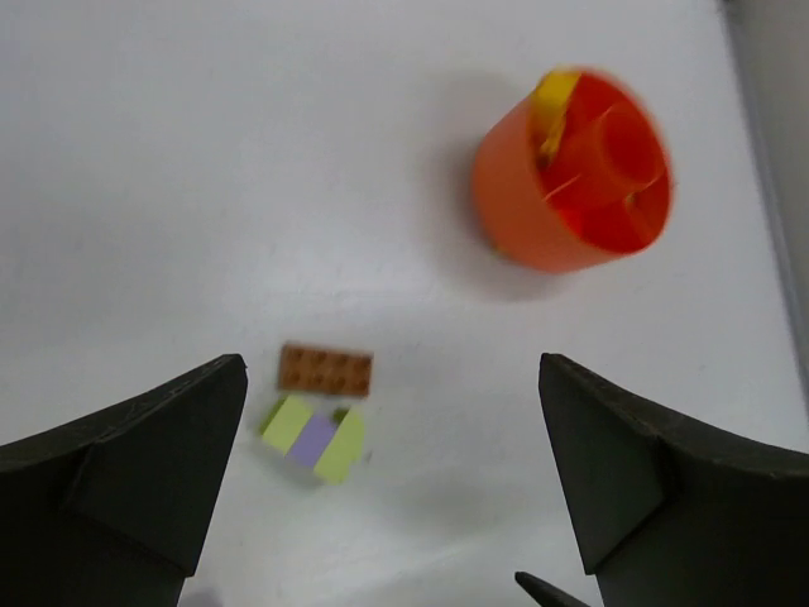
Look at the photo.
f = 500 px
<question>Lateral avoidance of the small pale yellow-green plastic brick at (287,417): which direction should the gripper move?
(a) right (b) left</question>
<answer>a</answer>
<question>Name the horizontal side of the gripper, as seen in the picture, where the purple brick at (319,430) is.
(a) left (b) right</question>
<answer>a</answer>
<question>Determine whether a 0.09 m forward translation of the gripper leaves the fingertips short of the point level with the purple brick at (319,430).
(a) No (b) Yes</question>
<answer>a</answer>
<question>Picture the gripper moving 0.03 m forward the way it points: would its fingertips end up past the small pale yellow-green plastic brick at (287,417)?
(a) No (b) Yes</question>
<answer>a</answer>
